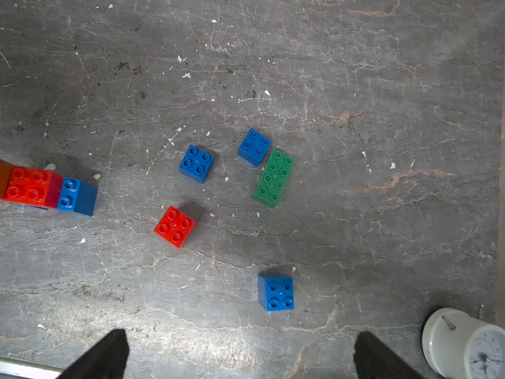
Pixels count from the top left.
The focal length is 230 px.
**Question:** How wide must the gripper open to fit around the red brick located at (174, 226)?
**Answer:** 3.2 centimetres.

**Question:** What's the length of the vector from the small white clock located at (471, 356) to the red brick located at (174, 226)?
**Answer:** 36.2 centimetres.

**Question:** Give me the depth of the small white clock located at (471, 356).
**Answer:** 26.6 centimetres.

